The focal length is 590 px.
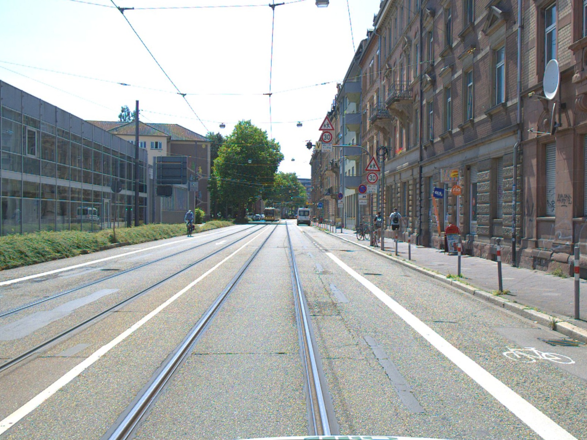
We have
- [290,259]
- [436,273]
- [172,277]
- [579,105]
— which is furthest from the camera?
[290,259]

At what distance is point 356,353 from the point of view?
6.47 metres

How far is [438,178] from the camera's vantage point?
26768 millimetres

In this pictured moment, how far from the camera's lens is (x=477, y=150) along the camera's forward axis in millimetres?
21508

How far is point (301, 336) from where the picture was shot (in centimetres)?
747

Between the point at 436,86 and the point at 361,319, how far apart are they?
21007 mm

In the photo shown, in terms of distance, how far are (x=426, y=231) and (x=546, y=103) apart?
14355 millimetres

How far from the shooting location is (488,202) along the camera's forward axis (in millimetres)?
19983

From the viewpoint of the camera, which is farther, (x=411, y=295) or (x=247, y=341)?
(x=411, y=295)

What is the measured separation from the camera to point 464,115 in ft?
75.6

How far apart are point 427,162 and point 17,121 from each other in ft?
65.2

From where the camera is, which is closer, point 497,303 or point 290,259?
point 497,303

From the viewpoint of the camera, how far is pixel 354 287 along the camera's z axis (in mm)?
12582

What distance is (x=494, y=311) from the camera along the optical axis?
990 centimetres

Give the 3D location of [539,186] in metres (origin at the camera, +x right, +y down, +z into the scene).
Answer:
(6.89, -0.90, 16.29)

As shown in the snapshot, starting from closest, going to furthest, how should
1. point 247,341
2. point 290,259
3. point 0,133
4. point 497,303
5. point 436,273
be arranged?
1. point 247,341
2. point 497,303
3. point 436,273
4. point 290,259
5. point 0,133

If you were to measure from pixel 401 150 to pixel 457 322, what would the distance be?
27.8m

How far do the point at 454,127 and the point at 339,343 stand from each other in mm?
19216

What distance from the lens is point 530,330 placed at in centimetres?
835

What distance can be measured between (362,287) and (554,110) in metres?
6.58

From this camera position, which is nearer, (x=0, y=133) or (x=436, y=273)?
(x=436, y=273)

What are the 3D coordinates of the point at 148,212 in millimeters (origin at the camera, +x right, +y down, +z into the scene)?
(-13742, -705, 56939)

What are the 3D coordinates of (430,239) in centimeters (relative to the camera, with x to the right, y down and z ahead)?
(683, 92, 2925)
